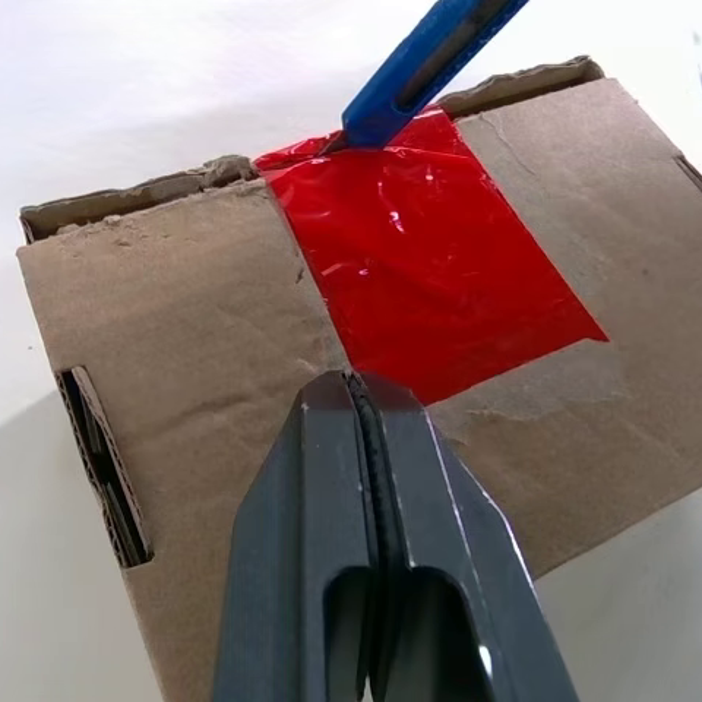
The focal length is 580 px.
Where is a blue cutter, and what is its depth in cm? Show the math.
Location: (424, 66)
Endpoints: (403, 39), (447, 82)
Size in pixels = sqrt((447 - 403)^2 + (82 - 39)^2) = 62 px
Actual size: about 1.2 cm
Distance from the camera = focal length * actual size / size in pixels = 580 * 1.2 / 62 = 11.2 cm
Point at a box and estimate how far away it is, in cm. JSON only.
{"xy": [527, 454], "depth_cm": 10.5}
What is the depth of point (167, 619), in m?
0.087
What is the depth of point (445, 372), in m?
0.112
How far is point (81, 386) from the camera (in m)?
0.104
